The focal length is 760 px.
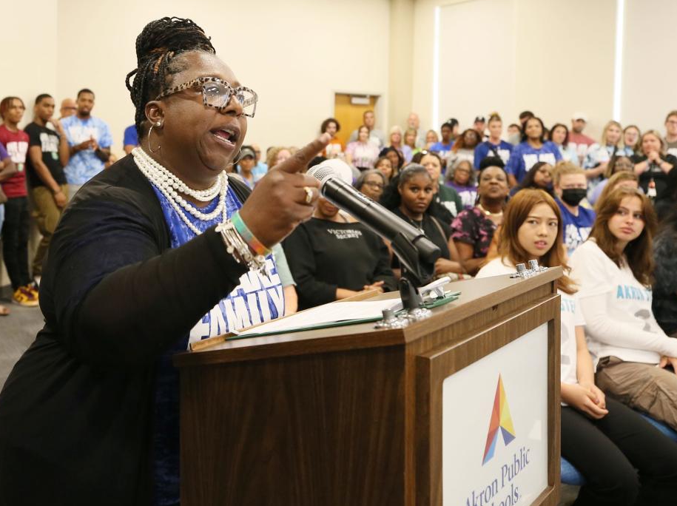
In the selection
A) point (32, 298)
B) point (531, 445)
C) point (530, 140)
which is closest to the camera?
point (531, 445)

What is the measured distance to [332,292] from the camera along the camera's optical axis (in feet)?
12.1

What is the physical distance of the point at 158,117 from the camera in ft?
4.40

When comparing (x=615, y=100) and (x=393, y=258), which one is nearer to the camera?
(x=393, y=258)

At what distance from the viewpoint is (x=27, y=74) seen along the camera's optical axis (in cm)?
722

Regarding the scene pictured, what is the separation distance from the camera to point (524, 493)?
1.33 meters

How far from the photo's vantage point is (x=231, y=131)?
4.35 ft

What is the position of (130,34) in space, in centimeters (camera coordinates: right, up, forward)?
(-294, 309, 1072)

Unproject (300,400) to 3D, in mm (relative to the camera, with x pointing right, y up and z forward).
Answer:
(-51, -197, 1012)

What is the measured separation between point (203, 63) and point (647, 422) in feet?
7.06

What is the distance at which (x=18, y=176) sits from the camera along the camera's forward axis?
6608mm

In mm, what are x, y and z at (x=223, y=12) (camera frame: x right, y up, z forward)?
(-1776, 3718, 11759)

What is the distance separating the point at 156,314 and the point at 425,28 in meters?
13.6

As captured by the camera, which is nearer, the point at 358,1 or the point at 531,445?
the point at 531,445

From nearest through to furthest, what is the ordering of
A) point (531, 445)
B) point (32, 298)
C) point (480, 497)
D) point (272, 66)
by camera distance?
point (480, 497) → point (531, 445) → point (32, 298) → point (272, 66)

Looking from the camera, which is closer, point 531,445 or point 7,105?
point 531,445

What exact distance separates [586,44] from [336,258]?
9129 mm

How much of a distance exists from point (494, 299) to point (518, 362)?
0.18m

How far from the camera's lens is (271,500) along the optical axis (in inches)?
41.2

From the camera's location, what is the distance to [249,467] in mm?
1058

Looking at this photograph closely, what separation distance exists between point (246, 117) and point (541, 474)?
0.86m

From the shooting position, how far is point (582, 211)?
5235 millimetres

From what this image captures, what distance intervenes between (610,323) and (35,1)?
21.1ft
